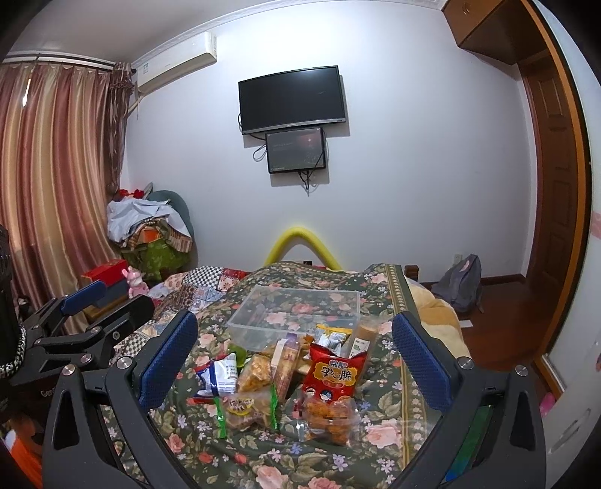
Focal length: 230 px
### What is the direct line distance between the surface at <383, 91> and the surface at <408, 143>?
Approximately 0.40 m.

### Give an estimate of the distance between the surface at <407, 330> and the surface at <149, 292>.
Approximately 1.29 m.

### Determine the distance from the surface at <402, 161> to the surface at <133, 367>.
Approximately 1.65 m.

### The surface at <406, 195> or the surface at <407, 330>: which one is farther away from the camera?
The surface at <406, 195>.

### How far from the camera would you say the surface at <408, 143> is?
Approximately 1.31 m.

